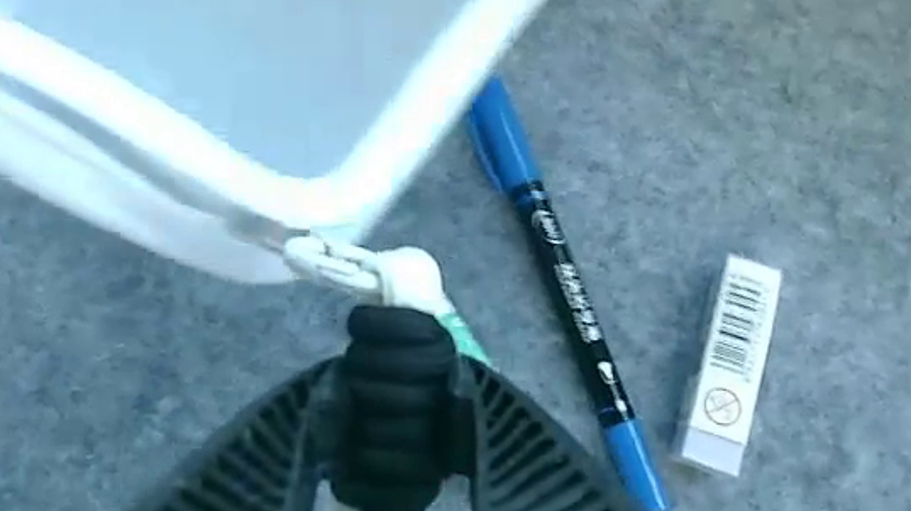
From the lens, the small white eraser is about two hundred thirteen millimetres away.
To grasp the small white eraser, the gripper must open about seventeen millimetres.
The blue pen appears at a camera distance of two hundred twenty-one millimetres.
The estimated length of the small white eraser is sixty millimetres.
